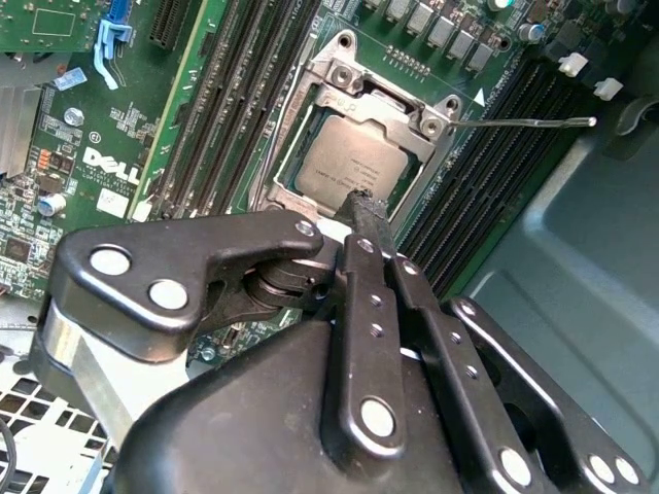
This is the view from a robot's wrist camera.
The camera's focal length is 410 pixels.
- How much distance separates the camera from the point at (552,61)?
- That's 16.3 cm.
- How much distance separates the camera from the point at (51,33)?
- That's 12.7 cm.
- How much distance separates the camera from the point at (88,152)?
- That's 18.6 cm.
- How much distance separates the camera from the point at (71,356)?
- That's 7.0 cm.
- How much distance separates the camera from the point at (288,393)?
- That's 6.8 cm.
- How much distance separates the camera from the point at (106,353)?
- That's 6.6 cm.
